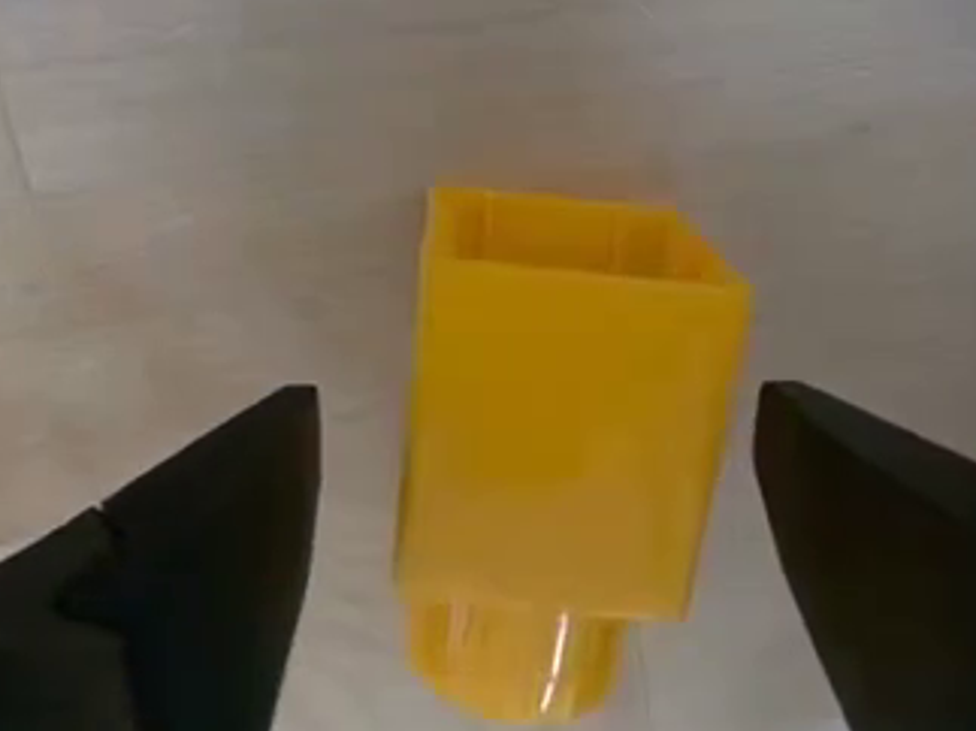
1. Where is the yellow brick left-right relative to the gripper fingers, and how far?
0.2 cm right
